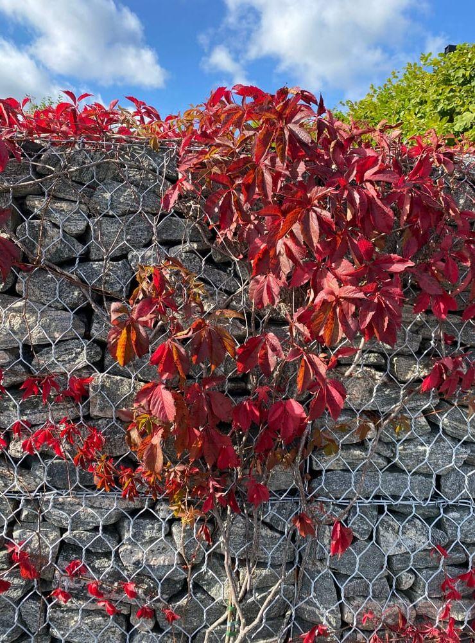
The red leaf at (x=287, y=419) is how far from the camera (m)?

1.38 metres

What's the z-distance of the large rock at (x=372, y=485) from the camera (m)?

1.56 metres

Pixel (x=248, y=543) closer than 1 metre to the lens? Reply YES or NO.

NO

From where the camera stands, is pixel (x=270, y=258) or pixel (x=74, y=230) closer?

pixel (x=270, y=258)

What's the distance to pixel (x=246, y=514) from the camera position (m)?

1.49 metres

